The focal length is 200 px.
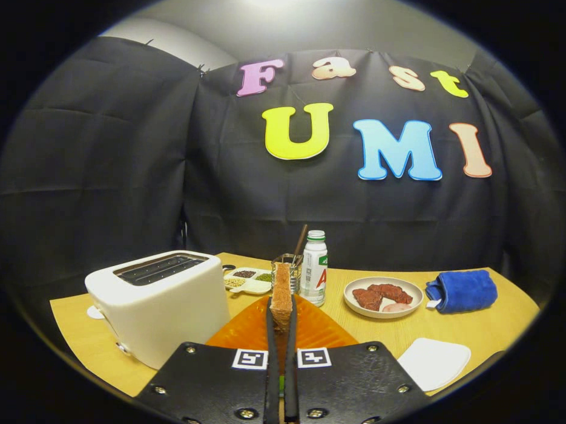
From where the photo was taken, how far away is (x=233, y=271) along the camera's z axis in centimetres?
59.8

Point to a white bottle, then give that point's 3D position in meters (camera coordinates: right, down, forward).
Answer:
(315,268), at (0.067, 0.135, 0.389)

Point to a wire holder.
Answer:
(291, 265)

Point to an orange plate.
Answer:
[247,329]

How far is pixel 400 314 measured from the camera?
0.908 ft

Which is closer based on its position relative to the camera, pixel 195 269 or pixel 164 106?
pixel 195 269

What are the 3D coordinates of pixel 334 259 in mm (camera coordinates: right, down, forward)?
(196, 209, 708)

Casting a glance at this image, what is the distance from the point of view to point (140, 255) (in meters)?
0.68

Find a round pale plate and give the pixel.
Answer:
(382, 313)

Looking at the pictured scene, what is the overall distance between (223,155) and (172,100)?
0.51 meters

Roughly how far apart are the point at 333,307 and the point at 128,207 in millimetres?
860

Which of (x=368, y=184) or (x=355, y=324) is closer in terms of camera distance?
(x=355, y=324)

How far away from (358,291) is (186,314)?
1.305 ft

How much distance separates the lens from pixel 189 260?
0.29 m

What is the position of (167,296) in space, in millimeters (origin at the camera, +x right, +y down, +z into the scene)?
(-135, 113, 176)

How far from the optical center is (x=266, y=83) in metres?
0.80

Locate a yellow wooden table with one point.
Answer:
(496, 326)

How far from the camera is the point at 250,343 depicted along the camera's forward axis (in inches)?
2.89

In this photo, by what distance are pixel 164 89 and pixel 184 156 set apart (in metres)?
0.48

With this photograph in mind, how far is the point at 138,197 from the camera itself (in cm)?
68.3

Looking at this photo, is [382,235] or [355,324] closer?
[355,324]

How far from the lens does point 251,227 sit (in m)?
0.81

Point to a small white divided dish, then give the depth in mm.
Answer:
(248,280), 532 mm
